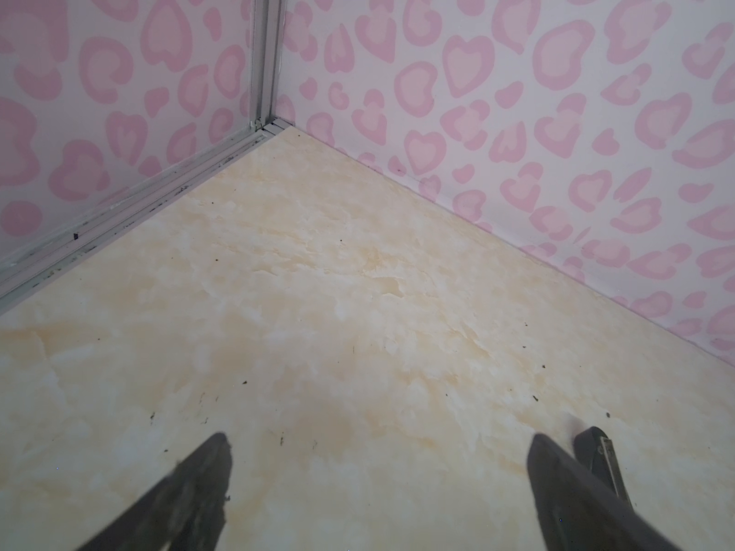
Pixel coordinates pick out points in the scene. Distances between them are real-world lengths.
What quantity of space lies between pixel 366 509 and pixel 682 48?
58.2 cm

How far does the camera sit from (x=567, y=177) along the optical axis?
480mm

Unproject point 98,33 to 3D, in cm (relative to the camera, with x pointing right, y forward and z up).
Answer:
(-25.6, 30.1, 21.7)

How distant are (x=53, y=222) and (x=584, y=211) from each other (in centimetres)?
71.4

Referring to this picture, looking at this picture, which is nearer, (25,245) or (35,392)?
(35,392)

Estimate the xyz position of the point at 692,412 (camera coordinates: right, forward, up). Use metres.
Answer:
(0.461, 0.425, -0.181)

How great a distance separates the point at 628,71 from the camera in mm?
388

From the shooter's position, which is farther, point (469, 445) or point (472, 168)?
point (472, 168)

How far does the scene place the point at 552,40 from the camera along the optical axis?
395 millimetres

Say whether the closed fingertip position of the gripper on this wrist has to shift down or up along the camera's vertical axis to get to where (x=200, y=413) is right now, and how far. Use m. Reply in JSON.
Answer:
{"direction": "down", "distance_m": 0.049}

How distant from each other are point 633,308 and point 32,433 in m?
0.81

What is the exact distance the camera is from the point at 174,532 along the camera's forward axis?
7.2 centimetres

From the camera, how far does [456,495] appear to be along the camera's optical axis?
26.3 centimetres

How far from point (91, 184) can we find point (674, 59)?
0.71m

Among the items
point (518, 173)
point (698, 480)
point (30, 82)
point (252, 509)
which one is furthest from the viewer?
point (518, 173)

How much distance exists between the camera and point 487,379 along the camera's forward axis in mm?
347

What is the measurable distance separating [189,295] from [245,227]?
0.10 meters

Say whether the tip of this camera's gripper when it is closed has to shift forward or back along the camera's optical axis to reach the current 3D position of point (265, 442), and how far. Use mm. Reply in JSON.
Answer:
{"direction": "forward", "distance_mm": 150}

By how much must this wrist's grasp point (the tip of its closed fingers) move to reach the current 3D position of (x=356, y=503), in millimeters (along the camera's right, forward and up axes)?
(-10, 144, -113)

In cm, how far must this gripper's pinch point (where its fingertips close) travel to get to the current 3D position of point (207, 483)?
4.6

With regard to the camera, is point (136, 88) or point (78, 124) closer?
point (78, 124)

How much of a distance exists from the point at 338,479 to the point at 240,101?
1.799 feet

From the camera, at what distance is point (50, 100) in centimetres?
29.0

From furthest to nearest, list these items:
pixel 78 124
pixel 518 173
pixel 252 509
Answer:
pixel 518 173
pixel 78 124
pixel 252 509

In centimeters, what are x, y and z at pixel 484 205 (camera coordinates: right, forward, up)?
(21.2, 55.0, 11.9)

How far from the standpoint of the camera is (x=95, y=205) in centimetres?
37.3

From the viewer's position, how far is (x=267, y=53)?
0.49 m
